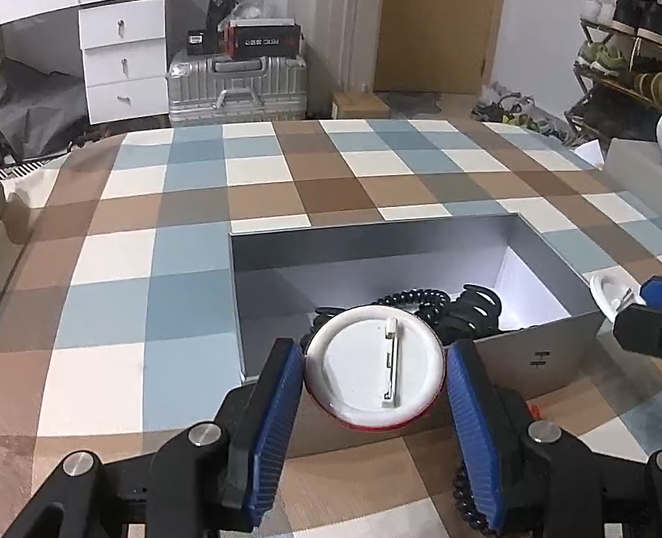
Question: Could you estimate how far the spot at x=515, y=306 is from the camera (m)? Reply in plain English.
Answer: 0.264 metres or so.

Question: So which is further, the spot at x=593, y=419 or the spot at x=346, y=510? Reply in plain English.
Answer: My answer is the spot at x=593, y=419.

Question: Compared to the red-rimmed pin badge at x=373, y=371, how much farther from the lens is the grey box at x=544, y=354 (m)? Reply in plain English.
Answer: The gap is 0.071 metres.

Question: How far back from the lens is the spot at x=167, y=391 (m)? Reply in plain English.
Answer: The camera is 0.217 metres from the spot at x=167, y=391.

